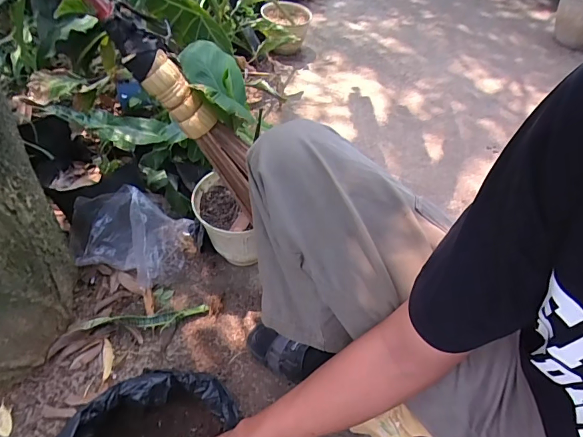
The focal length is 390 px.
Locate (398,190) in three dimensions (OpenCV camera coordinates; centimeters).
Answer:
(12.1, -3.1, 44.0)

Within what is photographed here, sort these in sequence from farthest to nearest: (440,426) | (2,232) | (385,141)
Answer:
(385,141) → (2,232) → (440,426)

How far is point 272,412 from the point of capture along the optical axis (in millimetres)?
473

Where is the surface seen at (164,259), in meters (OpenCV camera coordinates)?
(-0.283, 0.092, 0.868)

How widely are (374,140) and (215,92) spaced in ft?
2.703

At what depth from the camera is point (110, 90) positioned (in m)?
1.229

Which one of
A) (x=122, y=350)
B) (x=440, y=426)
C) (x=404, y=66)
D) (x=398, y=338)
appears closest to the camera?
(x=398, y=338)

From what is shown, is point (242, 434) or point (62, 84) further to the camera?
point (62, 84)

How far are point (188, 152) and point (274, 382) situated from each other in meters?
0.537

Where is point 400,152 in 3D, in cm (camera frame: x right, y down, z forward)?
(34.1, -20.8, 121.7)

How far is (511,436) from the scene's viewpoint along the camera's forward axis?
0.381m

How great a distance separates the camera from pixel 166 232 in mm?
889

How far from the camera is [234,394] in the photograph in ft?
2.363

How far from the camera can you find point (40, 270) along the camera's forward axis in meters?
0.648

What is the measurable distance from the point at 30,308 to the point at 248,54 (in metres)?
0.960

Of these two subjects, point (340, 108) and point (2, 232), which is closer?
point (2, 232)

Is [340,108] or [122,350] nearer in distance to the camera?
[122,350]

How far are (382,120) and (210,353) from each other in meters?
0.949

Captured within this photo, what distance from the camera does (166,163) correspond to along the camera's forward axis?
0.899 meters

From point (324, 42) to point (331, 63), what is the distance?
0.200m

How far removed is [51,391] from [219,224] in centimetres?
42.7

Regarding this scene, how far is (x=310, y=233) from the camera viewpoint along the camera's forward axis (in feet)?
1.431

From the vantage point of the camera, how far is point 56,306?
72.1 centimetres
